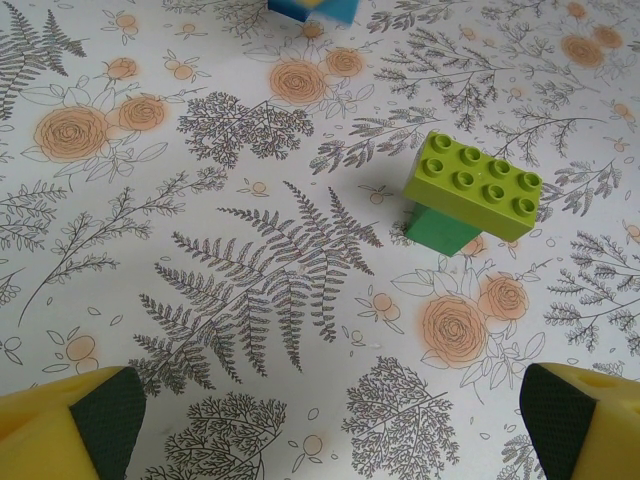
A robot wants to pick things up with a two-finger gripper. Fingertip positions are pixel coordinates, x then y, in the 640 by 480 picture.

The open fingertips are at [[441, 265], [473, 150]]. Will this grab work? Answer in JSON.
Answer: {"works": true}

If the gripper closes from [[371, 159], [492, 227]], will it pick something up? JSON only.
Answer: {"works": false, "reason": "finger_hits_object"}

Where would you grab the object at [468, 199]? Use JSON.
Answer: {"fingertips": [[377, 190], [523, 245]]}

